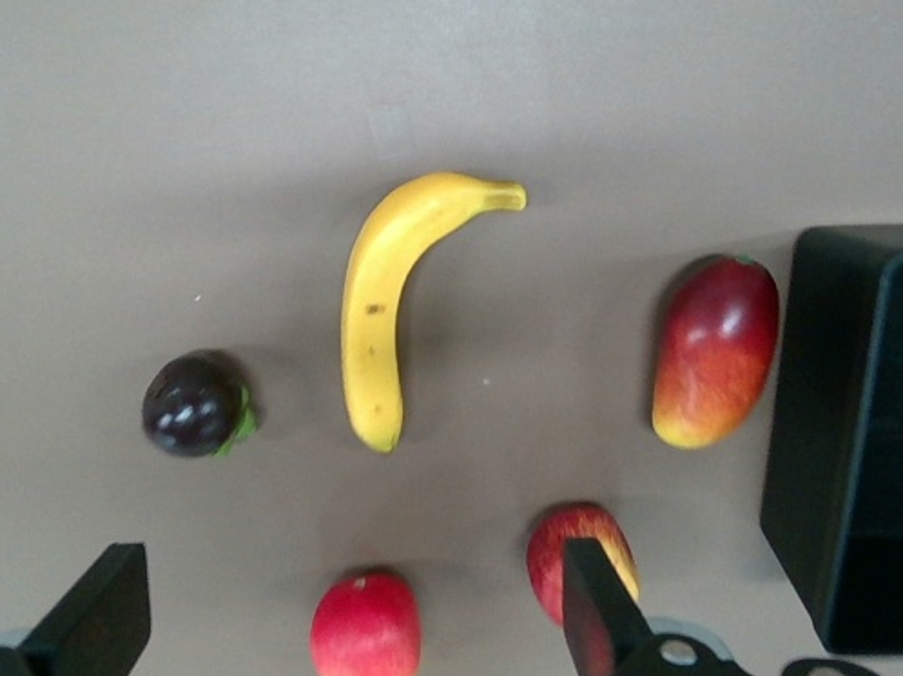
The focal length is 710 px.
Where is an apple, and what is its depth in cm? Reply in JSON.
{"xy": [365, 627], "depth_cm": 45.2}
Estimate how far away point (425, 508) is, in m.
0.49
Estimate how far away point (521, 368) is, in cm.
46.0
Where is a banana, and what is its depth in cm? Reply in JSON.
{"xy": [437, 202], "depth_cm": 39.7}
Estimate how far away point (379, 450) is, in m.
0.45
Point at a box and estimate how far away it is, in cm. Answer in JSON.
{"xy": [873, 468], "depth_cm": 47.7}
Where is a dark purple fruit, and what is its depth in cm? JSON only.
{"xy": [194, 410], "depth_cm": 41.5}
